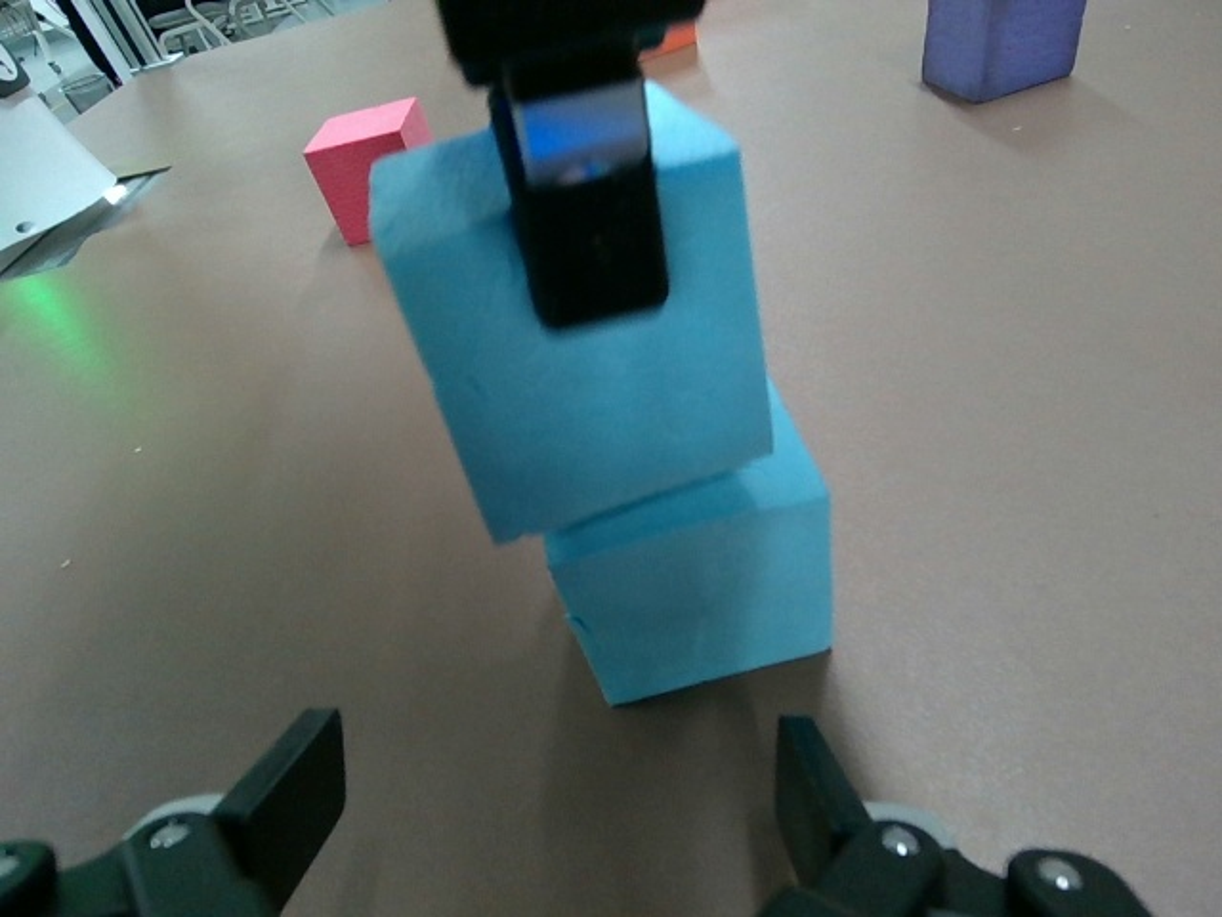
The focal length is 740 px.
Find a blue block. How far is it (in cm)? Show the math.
Pixel: (697, 583)
Endpoints: (573, 626), (827, 503)
Apparent size = sqrt((827 - 573)**2 + (626 - 503)**2) = 282 px
True size ~ 6.5 cm
Distance from the camera = focal length * true size / apparent size = 740 * 6.5 / 282 = 17.1 cm
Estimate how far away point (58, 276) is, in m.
0.540
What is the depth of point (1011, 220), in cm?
32.7
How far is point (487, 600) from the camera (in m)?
0.233
